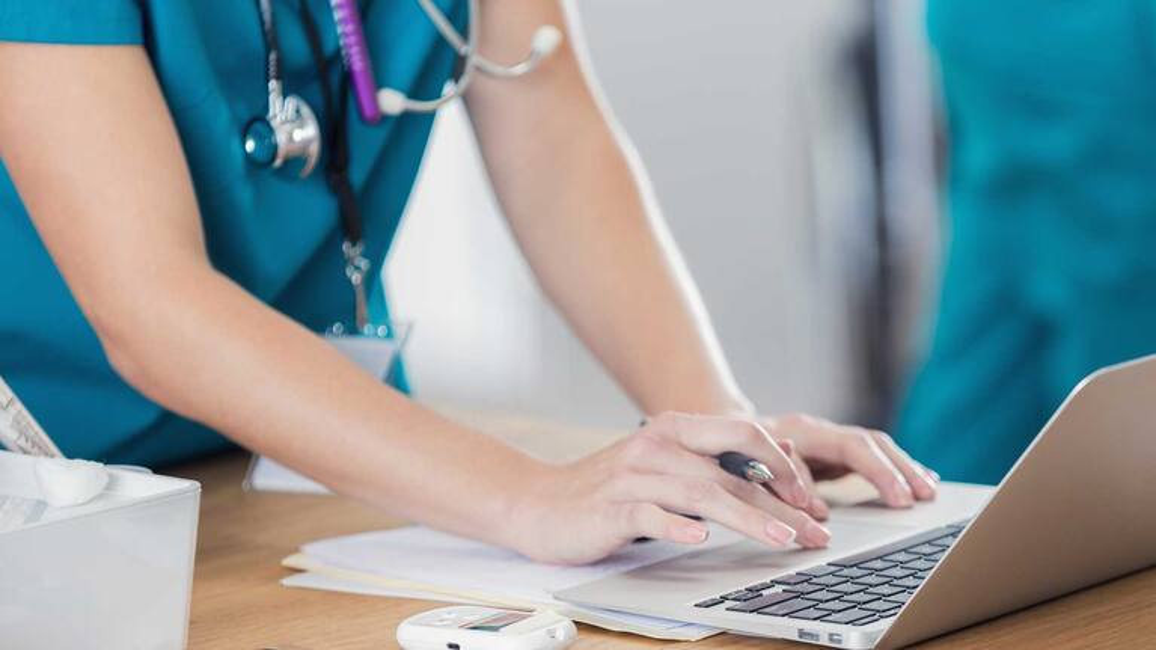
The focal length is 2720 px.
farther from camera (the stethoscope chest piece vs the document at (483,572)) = the stethoscope chest piece
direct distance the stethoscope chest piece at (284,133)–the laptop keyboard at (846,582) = 0.5 m
